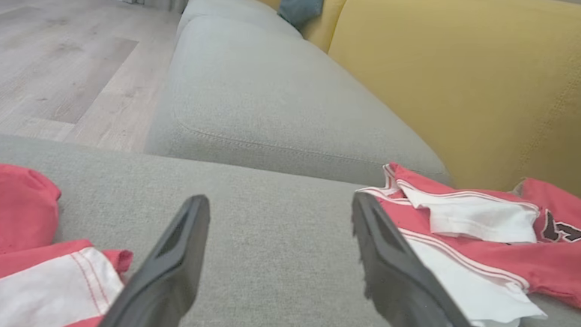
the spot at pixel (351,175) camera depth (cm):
62.2
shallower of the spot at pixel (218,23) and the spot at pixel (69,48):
spot at pixel (218,23)
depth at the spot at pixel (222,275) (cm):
25.0
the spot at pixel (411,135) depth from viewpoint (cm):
79.0
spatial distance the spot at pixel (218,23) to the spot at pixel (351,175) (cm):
92.7
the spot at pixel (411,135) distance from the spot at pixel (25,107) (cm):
114.5
